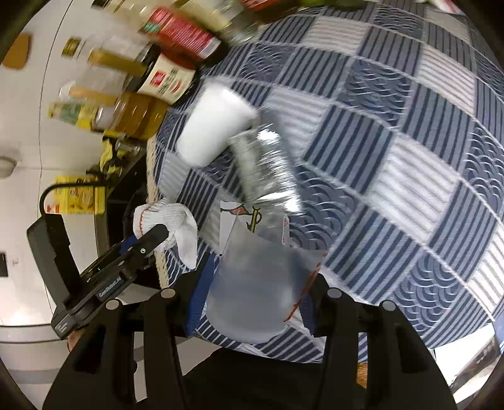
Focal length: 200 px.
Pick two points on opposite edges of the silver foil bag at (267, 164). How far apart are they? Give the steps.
True size ~ 5.0 cm
Edges: (238, 172), (291, 158)
Size in the image = sqrt((291 - 238)**2 + (172 - 158)**2) = 55 px
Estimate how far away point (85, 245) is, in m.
0.551
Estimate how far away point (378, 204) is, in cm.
14.0
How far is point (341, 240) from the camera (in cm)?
16.0
